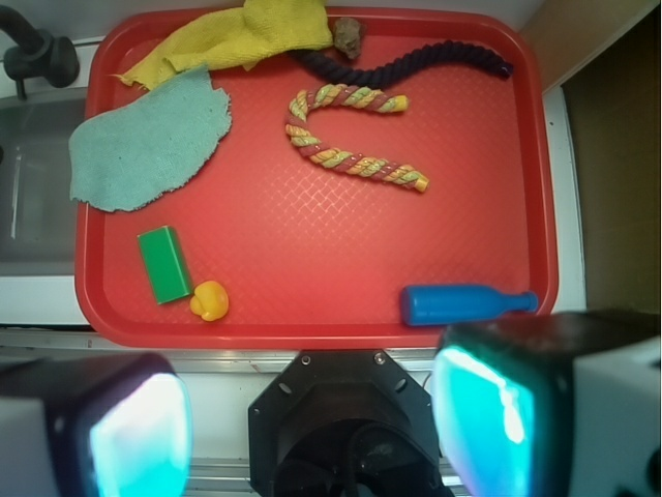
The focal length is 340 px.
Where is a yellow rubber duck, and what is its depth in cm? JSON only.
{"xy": [210, 302], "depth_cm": 27.7}
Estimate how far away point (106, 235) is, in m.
0.294
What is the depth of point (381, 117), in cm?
30.2
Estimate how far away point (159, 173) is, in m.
0.293
